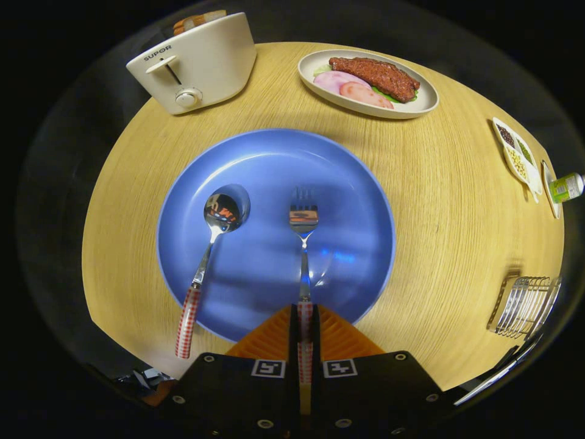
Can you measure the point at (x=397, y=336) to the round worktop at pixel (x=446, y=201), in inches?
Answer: 6.9
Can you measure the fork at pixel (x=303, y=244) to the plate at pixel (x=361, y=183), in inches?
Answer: 3.0
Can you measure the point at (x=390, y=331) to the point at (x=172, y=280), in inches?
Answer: 8.7
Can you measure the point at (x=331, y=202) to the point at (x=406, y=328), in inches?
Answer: 6.7
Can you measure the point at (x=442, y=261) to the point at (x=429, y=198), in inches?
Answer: 3.1
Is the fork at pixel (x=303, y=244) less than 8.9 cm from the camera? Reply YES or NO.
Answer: NO
